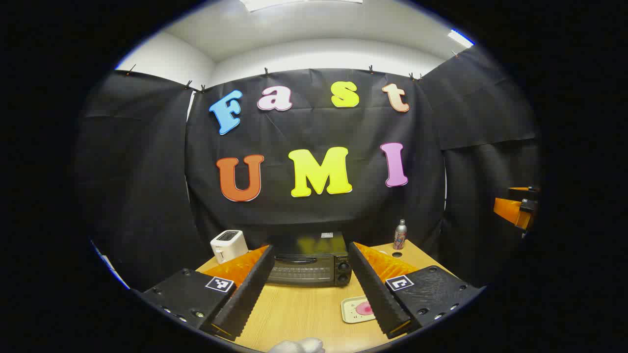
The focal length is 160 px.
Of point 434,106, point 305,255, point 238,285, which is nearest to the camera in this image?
point 238,285

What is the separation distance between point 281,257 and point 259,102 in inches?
37.96

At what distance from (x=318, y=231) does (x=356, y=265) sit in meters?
0.727

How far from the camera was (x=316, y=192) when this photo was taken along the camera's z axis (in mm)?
833

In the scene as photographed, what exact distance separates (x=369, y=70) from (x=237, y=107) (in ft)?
3.365

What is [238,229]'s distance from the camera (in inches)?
31.33

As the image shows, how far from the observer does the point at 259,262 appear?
0.104 metres

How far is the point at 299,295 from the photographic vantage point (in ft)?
1.319

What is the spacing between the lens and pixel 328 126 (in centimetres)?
86.3

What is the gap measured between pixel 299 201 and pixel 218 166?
21.24 inches

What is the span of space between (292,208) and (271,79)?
3.229ft

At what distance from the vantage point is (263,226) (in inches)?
31.62

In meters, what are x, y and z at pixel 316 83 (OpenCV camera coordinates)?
(0.023, -0.740, 0.866)

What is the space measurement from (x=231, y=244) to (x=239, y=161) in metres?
0.520

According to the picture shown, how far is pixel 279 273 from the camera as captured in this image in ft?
1.494

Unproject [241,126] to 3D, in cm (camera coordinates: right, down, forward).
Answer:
(-43.9, -37.6, 84.0)

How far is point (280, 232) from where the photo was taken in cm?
80.3

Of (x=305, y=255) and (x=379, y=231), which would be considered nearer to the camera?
(x=305, y=255)

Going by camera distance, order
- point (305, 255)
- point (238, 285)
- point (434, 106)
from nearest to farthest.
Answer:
point (238, 285)
point (305, 255)
point (434, 106)

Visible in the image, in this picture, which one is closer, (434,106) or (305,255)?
(305,255)

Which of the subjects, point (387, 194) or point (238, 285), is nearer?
point (238, 285)

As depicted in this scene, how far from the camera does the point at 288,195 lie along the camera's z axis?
0.826 metres

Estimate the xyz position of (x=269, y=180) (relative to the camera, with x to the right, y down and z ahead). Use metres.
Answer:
(-0.237, 0.003, 0.828)
